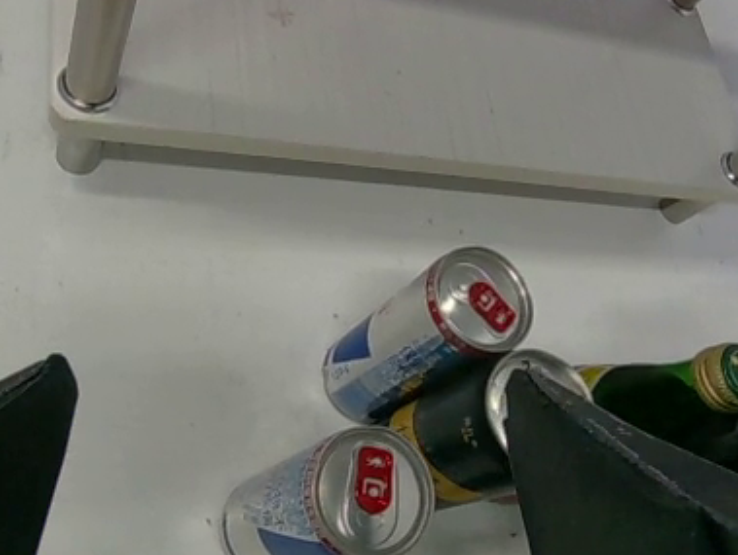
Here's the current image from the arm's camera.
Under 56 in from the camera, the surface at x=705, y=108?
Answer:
Yes.
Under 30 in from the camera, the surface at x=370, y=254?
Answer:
Yes.
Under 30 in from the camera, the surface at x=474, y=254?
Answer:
Yes.
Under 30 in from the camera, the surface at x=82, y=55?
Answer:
Yes.
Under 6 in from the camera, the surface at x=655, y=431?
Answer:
No.
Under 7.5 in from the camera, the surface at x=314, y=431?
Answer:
No.
